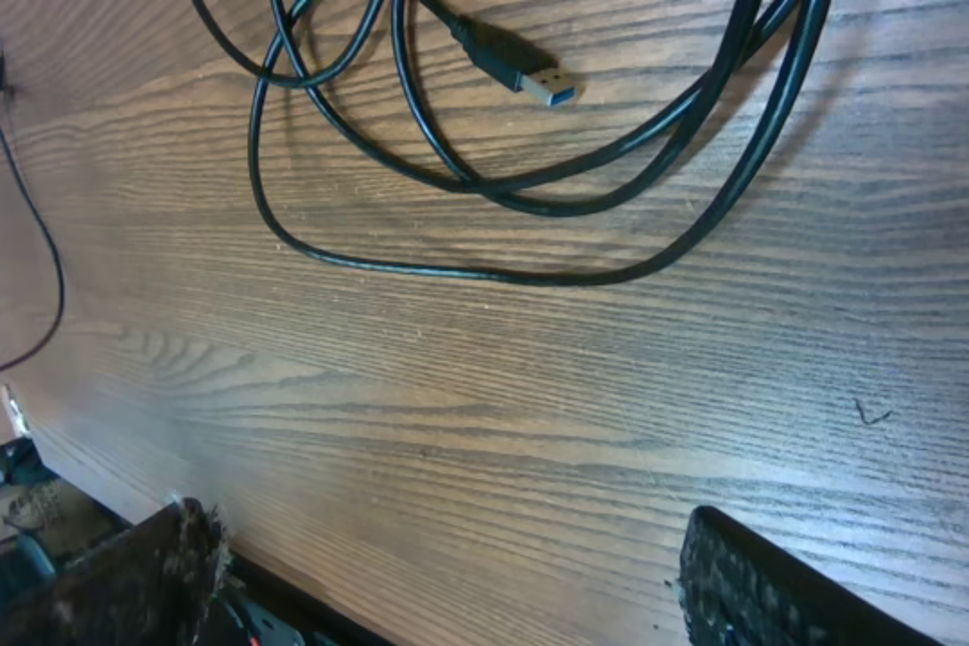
<question>alignment move for the USB plug seen at column 505, row 54?</question>
<answer>0.6 inches to the right and 2.8 inches up, roughly.</answer>
<question>I want to know how far the USB plug seen at column 505, row 54 is from the camera.</question>
<answer>That's 7.5 inches.</answer>
